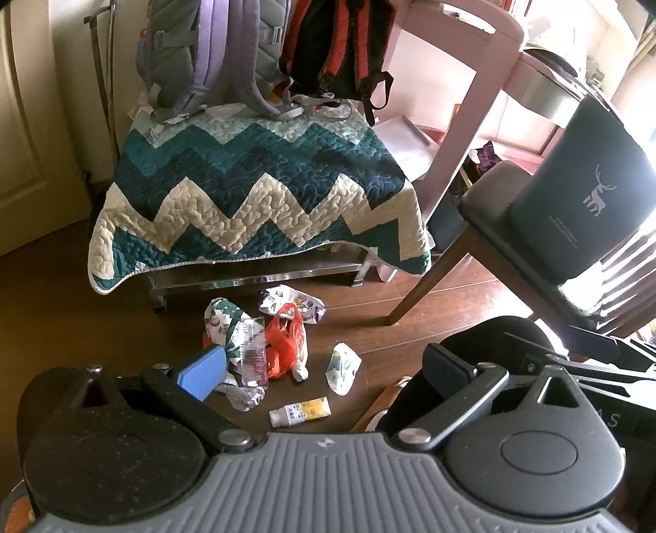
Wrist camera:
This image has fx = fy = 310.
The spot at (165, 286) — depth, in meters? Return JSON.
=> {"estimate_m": 0.645}
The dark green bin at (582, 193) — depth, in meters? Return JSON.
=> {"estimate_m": 0.335}
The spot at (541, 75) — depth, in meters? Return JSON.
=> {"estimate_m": 0.324}
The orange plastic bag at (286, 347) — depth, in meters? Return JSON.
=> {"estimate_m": 0.674}
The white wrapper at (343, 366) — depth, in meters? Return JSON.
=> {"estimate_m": 0.698}
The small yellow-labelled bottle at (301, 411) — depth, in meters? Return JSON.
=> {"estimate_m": 0.632}
